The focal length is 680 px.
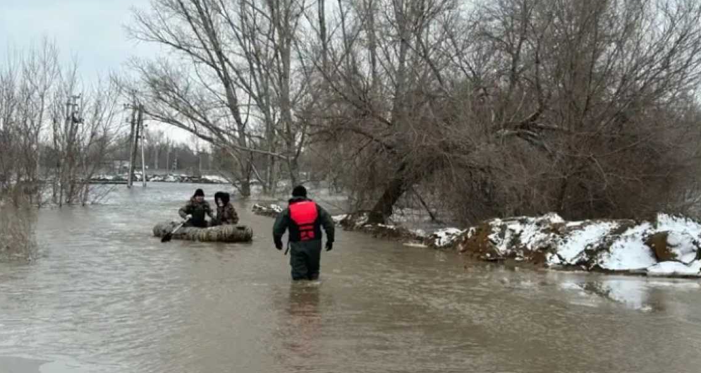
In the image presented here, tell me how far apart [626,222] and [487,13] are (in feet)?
29.1

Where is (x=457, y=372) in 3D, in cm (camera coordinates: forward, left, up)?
(624, -98, -169)

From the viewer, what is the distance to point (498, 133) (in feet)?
64.3

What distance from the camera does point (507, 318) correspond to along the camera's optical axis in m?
8.78

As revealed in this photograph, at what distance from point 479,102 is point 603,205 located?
4.68 m

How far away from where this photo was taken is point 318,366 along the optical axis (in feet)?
20.5

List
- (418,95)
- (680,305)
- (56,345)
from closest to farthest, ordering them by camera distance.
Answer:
1. (56,345)
2. (680,305)
3. (418,95)

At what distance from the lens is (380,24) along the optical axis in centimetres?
2281

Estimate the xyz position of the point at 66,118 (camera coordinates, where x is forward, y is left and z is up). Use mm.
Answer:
(34123, 14211, 3402)

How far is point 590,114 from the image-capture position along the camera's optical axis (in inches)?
687

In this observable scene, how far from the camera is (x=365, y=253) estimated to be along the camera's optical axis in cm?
1626

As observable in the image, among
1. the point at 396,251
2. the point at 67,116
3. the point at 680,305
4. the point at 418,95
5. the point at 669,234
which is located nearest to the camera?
the point at 680,305

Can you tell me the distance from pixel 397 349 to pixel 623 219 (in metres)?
10.1

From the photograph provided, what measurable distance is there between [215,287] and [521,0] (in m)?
13.1

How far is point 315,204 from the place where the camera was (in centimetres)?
1108

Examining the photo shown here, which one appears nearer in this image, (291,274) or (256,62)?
(291,274)

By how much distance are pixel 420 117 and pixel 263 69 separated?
16945 mm

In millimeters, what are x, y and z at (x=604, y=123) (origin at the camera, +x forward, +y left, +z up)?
(17225, -6397, 1583)

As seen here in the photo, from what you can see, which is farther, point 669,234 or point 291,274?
point 669,234

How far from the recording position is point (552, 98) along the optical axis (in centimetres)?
1884

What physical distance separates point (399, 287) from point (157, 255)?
19.4ft

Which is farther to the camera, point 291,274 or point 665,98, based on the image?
point 665,98

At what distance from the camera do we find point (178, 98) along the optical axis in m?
35.7
